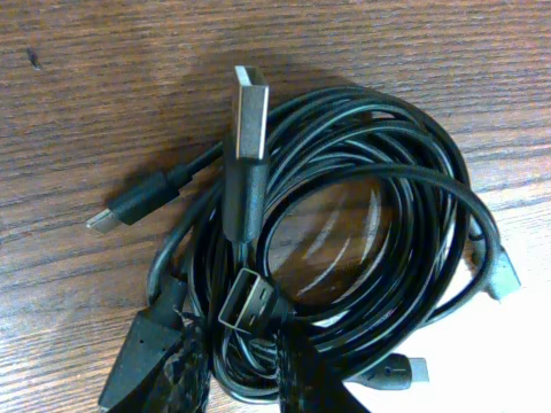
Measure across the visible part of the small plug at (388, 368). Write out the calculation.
Actual span ≈ 1.0 cm
Edges: (388, 356), (388, 389)
Apparent span = 389 − 356 = 33 px
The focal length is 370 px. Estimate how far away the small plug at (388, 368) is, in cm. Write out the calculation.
Depth = focal length × actual span ÷ apparent span = 370 × 1.0 ÷ 33 = 11.2 cm
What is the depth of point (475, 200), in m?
0.106
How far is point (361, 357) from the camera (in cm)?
11.9
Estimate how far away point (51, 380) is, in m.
0.108
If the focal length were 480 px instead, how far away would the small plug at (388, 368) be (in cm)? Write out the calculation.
Depth = focal length × actual span ÷ apparent span = 480 × 1.0 ÷ 33 = 14.5 cm
